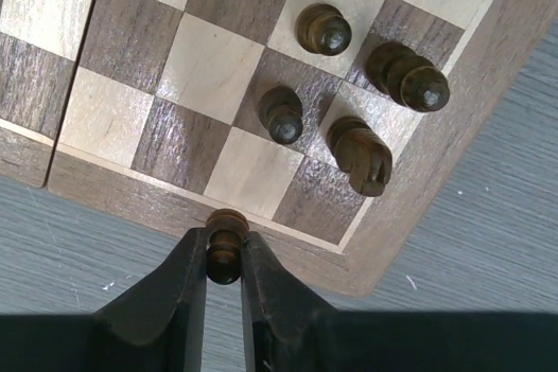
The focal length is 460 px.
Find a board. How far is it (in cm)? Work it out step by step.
Pixel: (169, 155)
Endpoints: (96, 0), (490, 112)
Apparent size = √((490 − 96)² + (112 − 0)²) = 410 px
Actual size ≈ 14.4 cm
Depth = focal length × actual size / apparent size = 460 × 14.4 / 410 = 16.2 cm
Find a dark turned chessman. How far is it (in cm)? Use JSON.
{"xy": [363, 155], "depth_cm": 13.8}
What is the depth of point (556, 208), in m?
0.206
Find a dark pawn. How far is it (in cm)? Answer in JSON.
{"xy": [321, 25], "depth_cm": 13.0}
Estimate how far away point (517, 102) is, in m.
0.187
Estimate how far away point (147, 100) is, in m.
0.166
